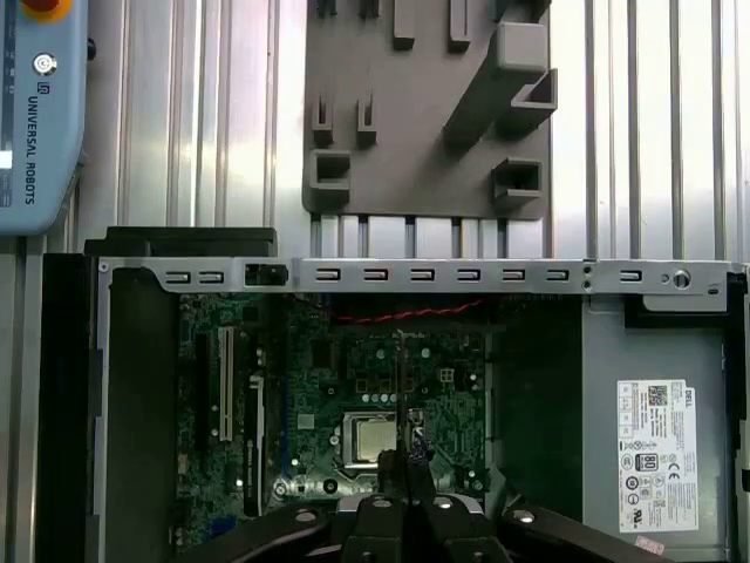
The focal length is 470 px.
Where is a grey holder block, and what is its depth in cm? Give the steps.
Pixel: (534, 104)
Edges: (501, 137), (556, 82)
Apparent span = √((556 − 501)² + (137 − 82)²) = 78 px
Actual span ≈ 6.2 cm
Distance from the camera = focal length × actual span ÷ apparent span = 470 × 6.2 ÷ 78 = 37.4 cm
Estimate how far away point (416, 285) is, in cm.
22.7
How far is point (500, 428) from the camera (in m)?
0.373
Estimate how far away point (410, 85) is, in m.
0.397
